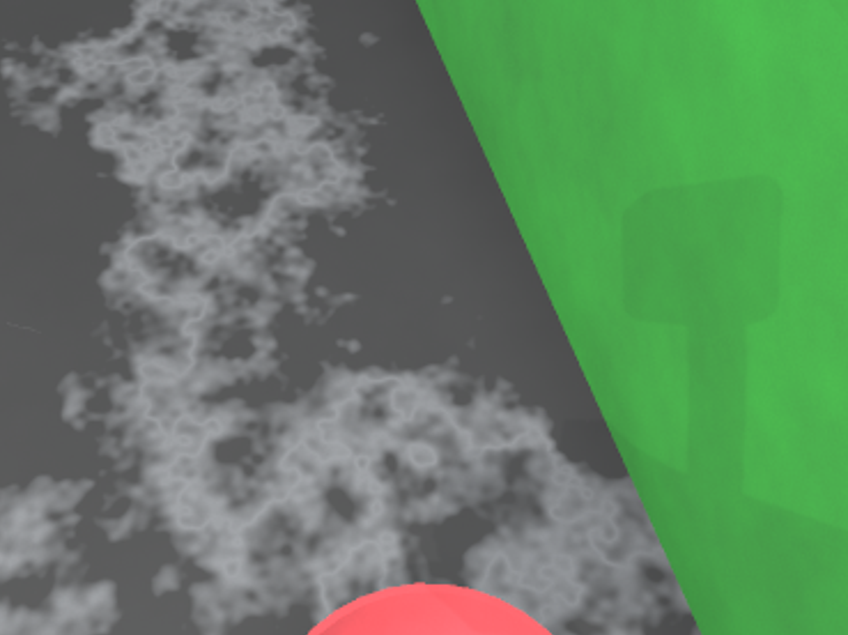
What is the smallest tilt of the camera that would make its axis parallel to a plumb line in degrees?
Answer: 35 degrees
